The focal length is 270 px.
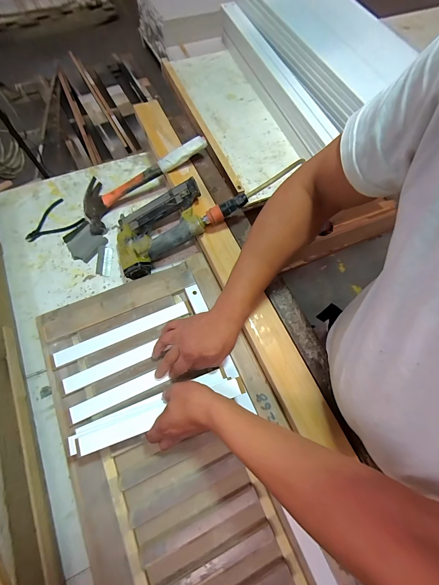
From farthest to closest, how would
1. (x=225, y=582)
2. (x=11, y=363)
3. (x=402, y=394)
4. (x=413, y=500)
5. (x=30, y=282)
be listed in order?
(x=30, y=282) → (x=11, y=363) → (x=225, y=582) → (x=402, y=394) → (x=413, y=500)

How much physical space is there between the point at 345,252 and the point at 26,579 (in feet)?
5.162

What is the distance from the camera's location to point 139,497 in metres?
0.381

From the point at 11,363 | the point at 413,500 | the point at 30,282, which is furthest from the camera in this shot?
the point at 30,282

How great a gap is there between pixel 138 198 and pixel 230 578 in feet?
2.187

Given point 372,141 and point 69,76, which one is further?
point 69,76

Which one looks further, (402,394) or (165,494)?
(165,494)

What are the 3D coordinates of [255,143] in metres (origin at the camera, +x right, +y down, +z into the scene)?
(0.094, -0.385, 0.701)

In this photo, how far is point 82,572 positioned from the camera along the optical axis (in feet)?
1.206

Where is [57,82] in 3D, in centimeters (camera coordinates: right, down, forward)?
(-102.0, -132.1, 170.2)

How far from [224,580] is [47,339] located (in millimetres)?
429

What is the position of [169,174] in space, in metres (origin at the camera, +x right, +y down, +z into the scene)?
(-0.104, -0.247, 0.566)

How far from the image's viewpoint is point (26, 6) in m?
1.847

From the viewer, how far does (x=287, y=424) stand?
0.411 m

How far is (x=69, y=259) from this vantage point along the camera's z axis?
54.6 cm

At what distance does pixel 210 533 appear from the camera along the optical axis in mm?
370

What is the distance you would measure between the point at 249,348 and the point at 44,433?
0.355 meters

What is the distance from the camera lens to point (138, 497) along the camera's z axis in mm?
381

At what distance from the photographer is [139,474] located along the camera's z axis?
0.393m

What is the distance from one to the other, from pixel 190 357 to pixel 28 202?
0.511 metres

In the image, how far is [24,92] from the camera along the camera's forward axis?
1699 mm

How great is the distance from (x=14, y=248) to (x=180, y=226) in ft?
1.147

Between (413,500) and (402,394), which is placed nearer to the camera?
(413,500)
